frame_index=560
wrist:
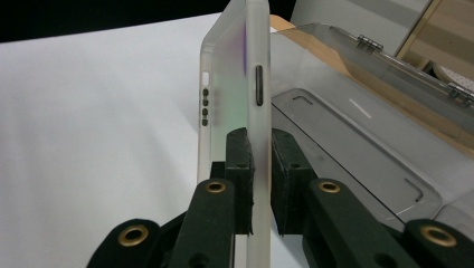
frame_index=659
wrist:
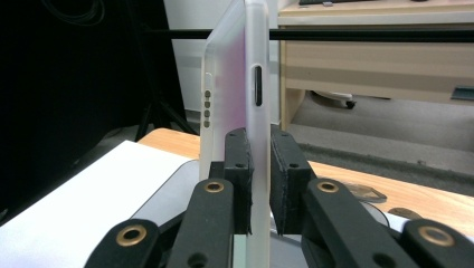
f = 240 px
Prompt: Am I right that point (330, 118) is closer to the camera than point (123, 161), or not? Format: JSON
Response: {"result": false}

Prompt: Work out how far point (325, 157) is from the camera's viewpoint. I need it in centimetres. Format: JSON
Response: {"result_cm": 135.8}

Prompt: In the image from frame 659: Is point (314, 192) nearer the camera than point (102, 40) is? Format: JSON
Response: {"result": true}

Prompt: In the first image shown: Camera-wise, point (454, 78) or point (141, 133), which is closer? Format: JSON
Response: {"result": "point (141, 133)"}

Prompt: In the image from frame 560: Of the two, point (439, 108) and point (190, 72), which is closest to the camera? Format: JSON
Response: {"result": "point (439, 108)"}

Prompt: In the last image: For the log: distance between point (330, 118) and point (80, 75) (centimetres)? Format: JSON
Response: {"result_cm": 151.6}

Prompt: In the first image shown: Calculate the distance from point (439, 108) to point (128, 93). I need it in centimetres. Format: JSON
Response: {"result_cm": 35.1}

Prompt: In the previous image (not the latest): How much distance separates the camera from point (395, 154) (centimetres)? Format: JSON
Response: {"result_cm": 29.5}

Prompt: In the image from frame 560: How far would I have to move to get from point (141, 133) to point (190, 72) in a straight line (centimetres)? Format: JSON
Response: {"result_cm": 13.3}

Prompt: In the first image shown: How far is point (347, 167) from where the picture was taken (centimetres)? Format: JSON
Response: {"result_cm": 27.4}

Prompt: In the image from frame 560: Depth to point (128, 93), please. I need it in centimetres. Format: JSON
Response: {"result_cm": 31.7}

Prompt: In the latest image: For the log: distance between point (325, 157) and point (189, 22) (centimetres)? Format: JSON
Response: {"result_cm": 109.5}

